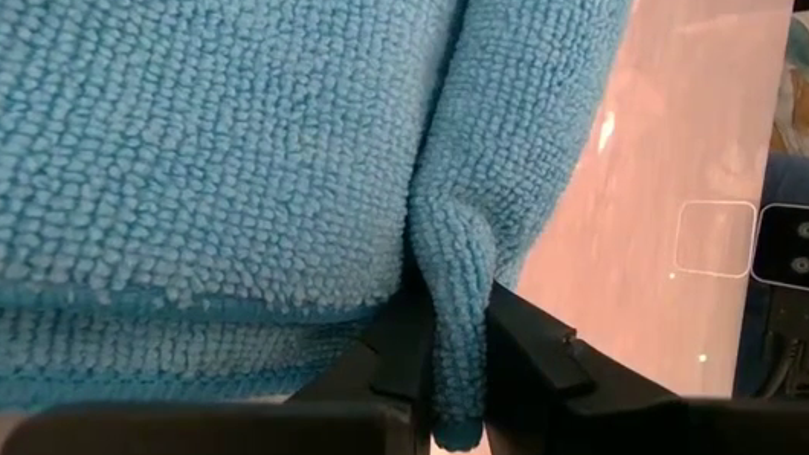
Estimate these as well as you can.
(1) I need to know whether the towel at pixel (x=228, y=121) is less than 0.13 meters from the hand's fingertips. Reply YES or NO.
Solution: YES
